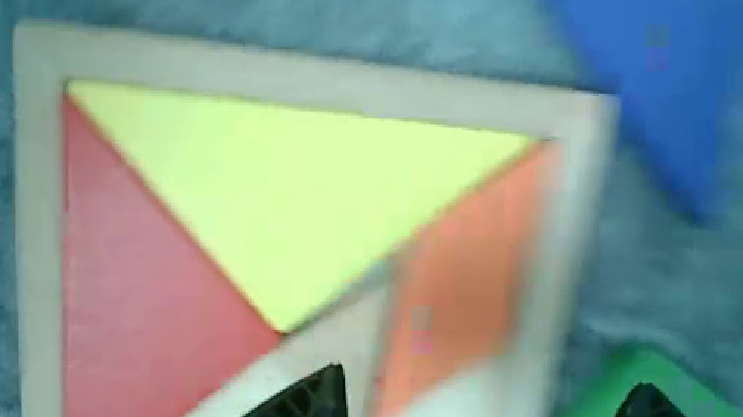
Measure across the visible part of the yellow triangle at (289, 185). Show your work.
Real span ≈ 5.2 cm
Edges: (272, 325), (299, 110)
Apparent span = √((299 - 272)² + (325 - 110)²) = 217 px
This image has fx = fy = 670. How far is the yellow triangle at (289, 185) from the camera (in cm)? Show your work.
Distance = focal length · real span / apparent span = 670 · 5.2 / 217 = 16.1 cm
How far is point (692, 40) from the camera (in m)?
0.15
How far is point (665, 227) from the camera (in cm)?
16.6
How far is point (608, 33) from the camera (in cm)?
15.0
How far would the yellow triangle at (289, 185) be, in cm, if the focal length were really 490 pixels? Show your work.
Distance = focal length · real span / apparent span = 490 · 5.2 / 217 = 11.7 cm
